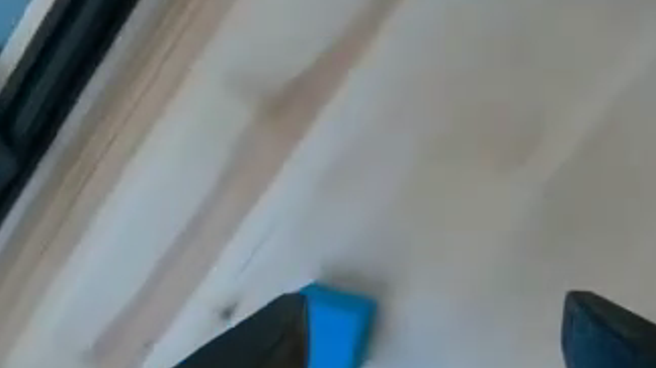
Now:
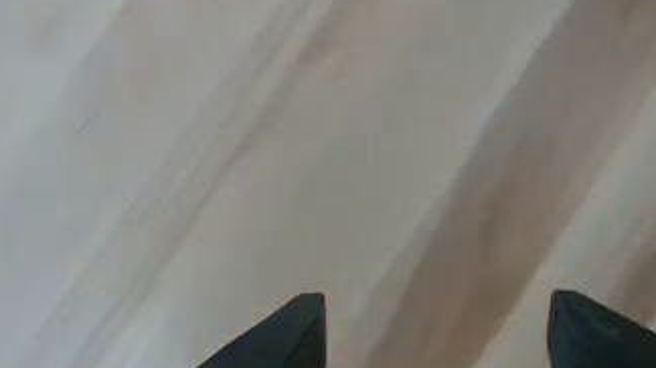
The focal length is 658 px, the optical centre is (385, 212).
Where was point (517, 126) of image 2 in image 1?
out of view
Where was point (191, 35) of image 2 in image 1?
out of view
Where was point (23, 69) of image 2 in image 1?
[490, 192]
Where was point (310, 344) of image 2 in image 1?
on the gripper
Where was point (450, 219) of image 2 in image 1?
out of view
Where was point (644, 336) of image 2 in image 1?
on the gripper
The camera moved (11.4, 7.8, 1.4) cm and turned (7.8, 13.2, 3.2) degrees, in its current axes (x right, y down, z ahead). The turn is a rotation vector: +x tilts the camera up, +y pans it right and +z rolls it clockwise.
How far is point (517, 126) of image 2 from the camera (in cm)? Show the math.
Same point in image 1: out of view, so can't triangulate
Depth by eye ≈ 23.7 cm
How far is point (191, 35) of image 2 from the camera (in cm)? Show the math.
Same point in image 1: out of view, so can't triangulate
Depth by eye ≈ 23.9 cm
